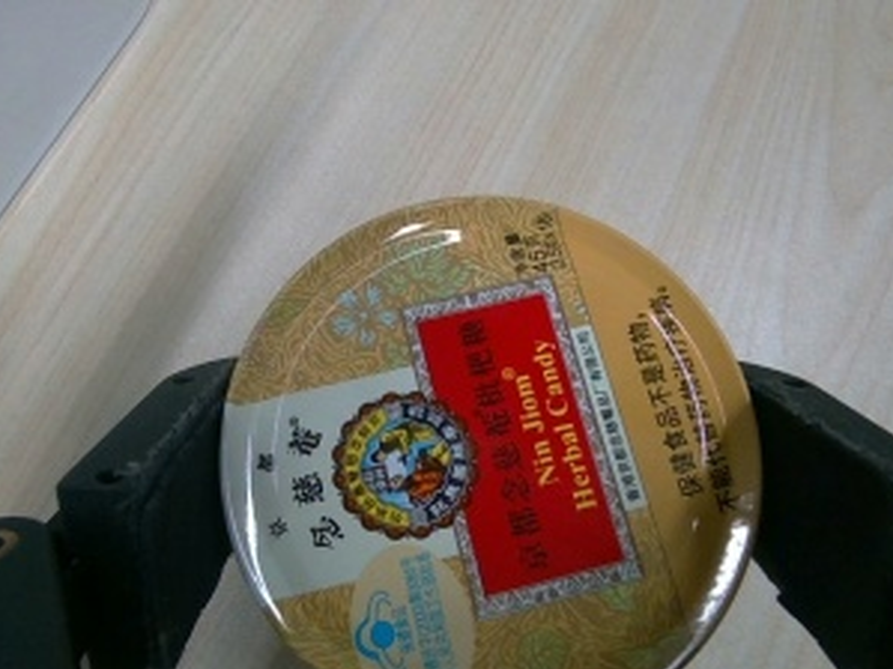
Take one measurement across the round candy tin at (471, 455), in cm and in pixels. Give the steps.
Actual size ~ 6.6 cm
Opposite edges: (225, 455), (757, 455)
Size in the image = 757 - 225 = 532 px
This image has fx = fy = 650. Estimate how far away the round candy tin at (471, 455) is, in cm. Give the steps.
Depth = focal length * actual size / size in the image = 650 * 6.6 / 532 = 8.1 cm
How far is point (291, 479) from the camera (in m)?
0.079
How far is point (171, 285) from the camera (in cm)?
13.2
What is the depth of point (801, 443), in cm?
7.9
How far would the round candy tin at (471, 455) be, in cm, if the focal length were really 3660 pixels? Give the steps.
Depth = focal length * actual size / size in the image = 3660 * 6.6 / 532 = 45.4 cm
